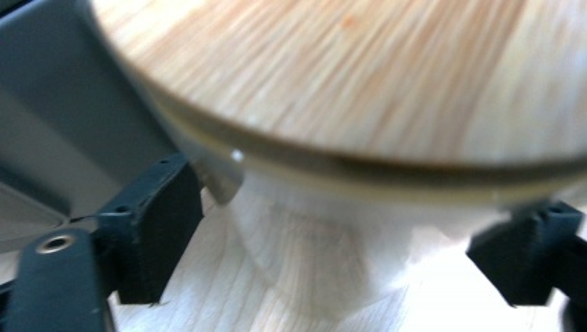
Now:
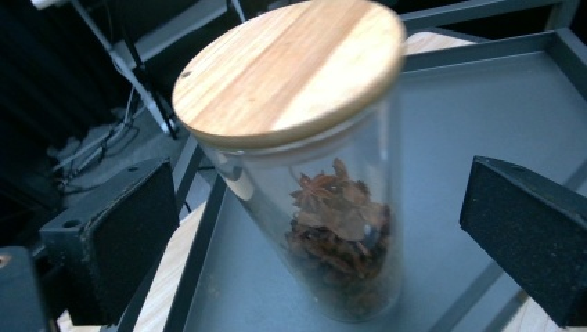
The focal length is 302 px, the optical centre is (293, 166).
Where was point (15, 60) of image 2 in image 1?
out of view
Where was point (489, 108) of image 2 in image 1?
out of view
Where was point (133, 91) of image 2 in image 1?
out of view
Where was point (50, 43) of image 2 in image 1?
out of view
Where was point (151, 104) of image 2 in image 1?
out of view
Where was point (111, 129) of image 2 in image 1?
out of view
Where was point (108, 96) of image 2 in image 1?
out of view
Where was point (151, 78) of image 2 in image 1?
out of view
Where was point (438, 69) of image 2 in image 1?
out of view
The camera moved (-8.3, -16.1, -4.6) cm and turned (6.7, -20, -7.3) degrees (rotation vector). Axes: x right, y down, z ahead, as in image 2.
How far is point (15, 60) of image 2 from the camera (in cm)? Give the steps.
Match in image 1: out of view, so can't triangulate
Depth ≈ 168.9 cm
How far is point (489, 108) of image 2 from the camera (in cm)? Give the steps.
Match in image 1: out of view, so can't triangulate
Depth ≈ 25.6 cm
